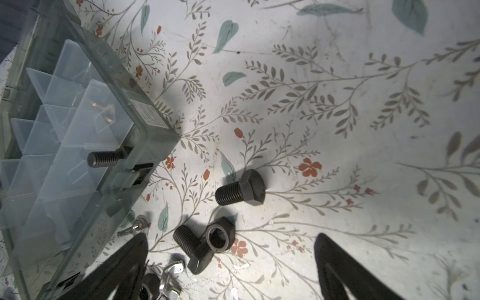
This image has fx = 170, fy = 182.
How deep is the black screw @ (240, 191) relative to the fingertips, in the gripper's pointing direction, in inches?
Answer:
about 1.6 in
